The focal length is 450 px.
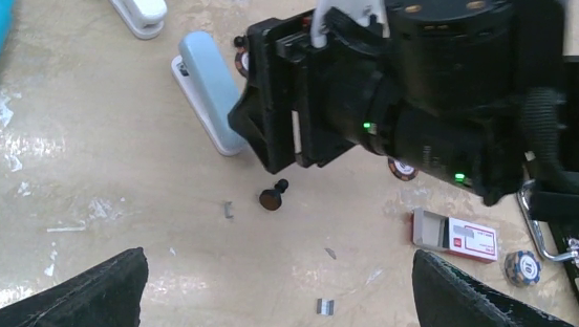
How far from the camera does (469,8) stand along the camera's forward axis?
6.22 inches

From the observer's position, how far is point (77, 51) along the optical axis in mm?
400

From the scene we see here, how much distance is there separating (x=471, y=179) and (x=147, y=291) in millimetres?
259

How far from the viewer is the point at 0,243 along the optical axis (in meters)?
0.327

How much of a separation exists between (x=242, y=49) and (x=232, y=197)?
158 mm

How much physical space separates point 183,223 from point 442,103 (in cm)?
25.6

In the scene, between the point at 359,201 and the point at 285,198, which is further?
the point at 359,201

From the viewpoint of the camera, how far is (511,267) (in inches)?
19.60

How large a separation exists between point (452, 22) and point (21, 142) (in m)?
0.334

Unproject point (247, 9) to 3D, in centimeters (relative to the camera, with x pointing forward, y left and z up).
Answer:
(49.0, 4.5, 16.3)

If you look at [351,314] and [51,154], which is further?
[351,314]

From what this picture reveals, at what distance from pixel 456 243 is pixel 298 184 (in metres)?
0.185

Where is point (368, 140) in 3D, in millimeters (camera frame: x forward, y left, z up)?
(262, -46, 13)

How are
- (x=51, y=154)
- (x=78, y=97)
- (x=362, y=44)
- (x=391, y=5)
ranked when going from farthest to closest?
(x=78, y=97) > (x=51, y=154) > (x=362, y=44) > (x=391, y=5)

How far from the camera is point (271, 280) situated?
39.5 centimetres

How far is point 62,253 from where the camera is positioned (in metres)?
0.340

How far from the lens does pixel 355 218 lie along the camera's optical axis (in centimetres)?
45.1

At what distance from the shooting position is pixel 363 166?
477 millimetres

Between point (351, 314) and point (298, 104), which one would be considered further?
point (351, 314)

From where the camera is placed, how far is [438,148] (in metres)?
0.227

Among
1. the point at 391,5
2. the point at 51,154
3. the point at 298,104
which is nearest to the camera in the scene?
the point at 391,5

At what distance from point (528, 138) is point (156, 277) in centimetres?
29.0

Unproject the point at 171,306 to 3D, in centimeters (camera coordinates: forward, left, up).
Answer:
(35.6, 9.4, -11.4)
